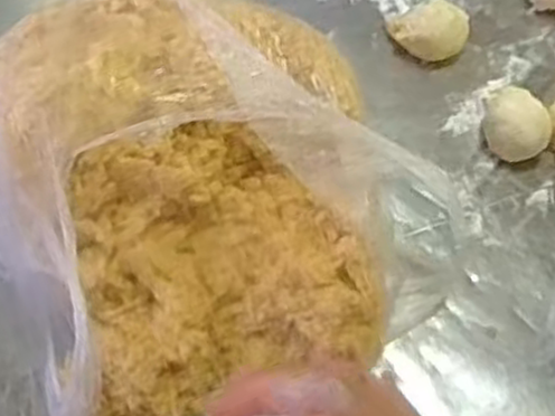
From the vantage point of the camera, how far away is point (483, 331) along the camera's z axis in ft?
1.672

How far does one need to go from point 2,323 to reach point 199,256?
129mm

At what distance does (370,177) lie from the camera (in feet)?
1.530

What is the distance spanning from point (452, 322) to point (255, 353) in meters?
0.124

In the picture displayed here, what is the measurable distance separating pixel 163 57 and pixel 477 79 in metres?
0.231

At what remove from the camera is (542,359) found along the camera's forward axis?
502 mm

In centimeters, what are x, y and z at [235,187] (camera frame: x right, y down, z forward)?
(-2.4, -1.2, 49.1)

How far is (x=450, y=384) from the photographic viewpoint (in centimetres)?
49.3

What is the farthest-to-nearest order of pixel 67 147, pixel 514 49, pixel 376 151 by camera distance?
pixel 514 49
pixel 376 151
pixel 67 147

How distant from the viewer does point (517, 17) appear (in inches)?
24.10

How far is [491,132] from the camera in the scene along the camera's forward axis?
1.803 ft

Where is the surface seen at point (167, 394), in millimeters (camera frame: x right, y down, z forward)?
(-61, 103, 465)

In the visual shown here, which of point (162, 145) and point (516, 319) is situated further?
point (516, 319)

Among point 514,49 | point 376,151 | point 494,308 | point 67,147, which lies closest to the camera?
point 67,147

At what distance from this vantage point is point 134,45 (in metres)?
0.478

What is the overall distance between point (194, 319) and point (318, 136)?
4.81 inches

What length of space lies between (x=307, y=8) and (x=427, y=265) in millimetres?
215

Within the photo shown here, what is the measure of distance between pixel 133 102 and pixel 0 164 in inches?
3.02

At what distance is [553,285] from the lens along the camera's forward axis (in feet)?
1.720

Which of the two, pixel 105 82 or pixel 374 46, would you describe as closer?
pixel 105 82

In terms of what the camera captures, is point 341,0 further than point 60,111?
Yes

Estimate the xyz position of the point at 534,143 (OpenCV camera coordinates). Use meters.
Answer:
(0.162, -0.040, 0.537)

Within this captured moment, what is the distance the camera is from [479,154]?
56.0cm
